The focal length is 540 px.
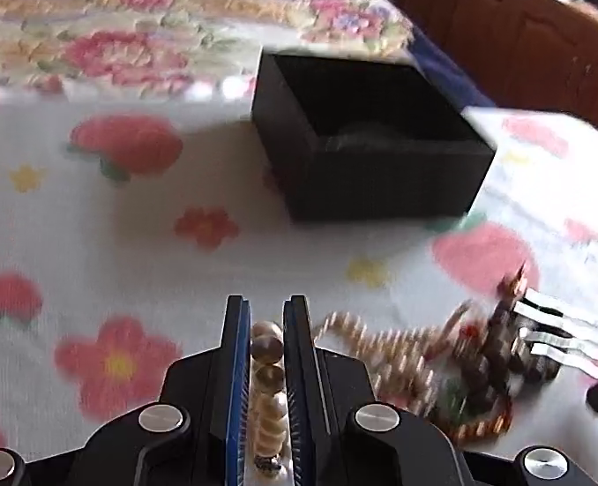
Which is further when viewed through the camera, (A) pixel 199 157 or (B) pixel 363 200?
(A) pixel 199 157

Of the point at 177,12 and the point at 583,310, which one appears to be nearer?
the point at 583,310

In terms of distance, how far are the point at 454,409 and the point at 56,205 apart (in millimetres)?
237

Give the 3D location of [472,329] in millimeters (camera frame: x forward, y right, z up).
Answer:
(271, 90, -46)

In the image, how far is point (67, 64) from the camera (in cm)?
97.9

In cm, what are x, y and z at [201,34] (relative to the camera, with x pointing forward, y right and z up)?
(120.5, -22.9, 49.0)

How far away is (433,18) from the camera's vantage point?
206.6cm

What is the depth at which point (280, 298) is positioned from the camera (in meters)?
0.274

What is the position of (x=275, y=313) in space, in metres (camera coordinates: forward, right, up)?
(0.268, -0.011, -0.035)

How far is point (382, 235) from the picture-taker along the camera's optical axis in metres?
0.329

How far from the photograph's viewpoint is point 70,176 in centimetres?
31.0

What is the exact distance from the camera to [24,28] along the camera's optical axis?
3.527ft

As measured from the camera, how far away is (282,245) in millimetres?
305

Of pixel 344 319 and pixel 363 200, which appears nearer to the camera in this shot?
pixel 344 319

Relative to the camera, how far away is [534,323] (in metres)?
0.284

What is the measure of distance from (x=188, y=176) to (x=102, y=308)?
118 millimetres

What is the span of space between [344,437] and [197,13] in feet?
4.500

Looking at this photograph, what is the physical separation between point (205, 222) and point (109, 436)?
0.235m

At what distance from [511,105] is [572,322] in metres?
1.634

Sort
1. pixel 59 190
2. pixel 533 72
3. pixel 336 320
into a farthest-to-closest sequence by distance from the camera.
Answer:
pixel 533 72 → pixel 59 190 → pixel 336 320

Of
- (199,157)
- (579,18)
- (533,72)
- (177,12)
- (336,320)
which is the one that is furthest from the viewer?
(533,72)

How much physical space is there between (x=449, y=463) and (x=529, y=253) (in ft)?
0.992

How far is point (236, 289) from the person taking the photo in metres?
0.273
